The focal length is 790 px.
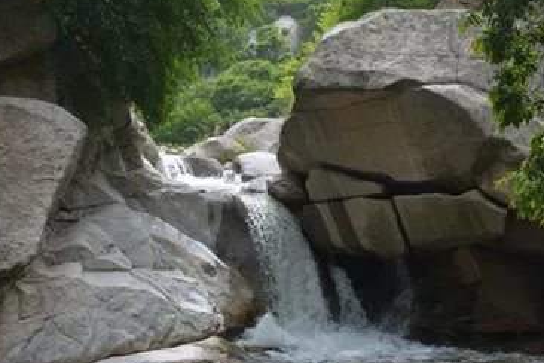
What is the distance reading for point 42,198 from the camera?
36.5 ft

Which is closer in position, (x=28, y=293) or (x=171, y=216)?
(x=28, y=293)

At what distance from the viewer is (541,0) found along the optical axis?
6891 mm

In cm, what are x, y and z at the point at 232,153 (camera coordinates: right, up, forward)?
(-129, 90, 2573)

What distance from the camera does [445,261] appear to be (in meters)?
16.5

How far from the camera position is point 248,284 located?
1575cm

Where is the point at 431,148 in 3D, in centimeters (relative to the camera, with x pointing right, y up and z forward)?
(286, 61, 1424)

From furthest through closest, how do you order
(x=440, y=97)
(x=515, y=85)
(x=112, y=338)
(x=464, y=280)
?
(x=464, y=280) > (x=440, y=97) > (x=112, y=338) > (x=515, y=85)

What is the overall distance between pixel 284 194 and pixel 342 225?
1.57m

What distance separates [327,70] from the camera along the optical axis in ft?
47.9

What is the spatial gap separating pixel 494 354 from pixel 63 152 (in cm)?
804

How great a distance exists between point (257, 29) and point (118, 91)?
33747 mm

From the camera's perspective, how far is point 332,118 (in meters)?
15.1

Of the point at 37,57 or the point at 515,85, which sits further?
the point at 37,57

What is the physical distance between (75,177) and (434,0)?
10672 millimetres

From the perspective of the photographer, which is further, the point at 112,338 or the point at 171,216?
the point at 171,216

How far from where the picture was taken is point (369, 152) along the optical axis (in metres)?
15.0

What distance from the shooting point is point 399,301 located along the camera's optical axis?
1744cm

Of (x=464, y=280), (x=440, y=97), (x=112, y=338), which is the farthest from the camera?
(x=464, y=280)

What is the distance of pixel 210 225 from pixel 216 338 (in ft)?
15.0

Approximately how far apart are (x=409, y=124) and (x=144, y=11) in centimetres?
528

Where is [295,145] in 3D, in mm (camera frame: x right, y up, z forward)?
(472, 755, 16247)

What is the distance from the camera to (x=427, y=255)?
16.5m
